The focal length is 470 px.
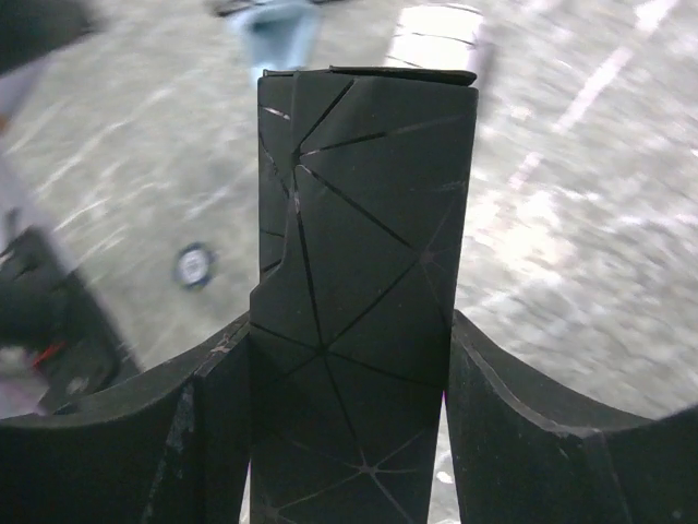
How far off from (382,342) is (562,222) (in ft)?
0.627

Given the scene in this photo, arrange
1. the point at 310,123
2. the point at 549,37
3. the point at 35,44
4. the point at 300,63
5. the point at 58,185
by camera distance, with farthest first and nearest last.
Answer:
the point at 58,185, the point at 300,63, the point at 549,37, the point at 35,44, the point at 310,123

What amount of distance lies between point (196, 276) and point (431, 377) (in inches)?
11.74

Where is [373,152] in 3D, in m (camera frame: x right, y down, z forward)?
(0.006, -0.025, 0.110)

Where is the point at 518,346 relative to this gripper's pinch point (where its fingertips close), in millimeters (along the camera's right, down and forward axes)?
(96, 30, 117)

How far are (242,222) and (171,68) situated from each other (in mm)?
183

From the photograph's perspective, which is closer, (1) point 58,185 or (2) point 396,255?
(2) point 396,255

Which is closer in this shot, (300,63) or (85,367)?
(300,63)

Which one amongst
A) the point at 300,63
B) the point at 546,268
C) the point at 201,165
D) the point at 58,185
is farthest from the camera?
the point at 58,185

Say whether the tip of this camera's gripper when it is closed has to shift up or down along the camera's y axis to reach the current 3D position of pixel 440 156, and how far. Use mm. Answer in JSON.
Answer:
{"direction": "up", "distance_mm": 43}

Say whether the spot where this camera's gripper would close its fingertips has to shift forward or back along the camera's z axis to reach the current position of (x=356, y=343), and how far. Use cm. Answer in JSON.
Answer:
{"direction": "back", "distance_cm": 2.9}

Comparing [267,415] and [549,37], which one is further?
[549,37]

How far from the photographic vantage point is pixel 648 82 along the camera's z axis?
258 mm

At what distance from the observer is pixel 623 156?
258mm

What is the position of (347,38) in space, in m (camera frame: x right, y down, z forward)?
(-0.001, -0.170, 0.358)

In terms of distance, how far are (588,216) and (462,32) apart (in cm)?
13.1

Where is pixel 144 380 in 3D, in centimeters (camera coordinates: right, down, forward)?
(-3.9, 2.3, 9.2)

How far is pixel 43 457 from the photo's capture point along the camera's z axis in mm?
49

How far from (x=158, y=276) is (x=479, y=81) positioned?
29.6 cm

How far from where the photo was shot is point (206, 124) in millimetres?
411

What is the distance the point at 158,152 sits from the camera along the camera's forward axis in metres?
0.433

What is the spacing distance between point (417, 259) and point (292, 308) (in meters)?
0.034

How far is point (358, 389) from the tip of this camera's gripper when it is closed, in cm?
3.0

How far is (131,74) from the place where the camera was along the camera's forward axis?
47.1 centimetres

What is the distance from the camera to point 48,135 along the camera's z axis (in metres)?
0.517

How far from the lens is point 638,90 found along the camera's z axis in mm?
260

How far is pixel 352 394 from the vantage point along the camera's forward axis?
12.4 centimetres
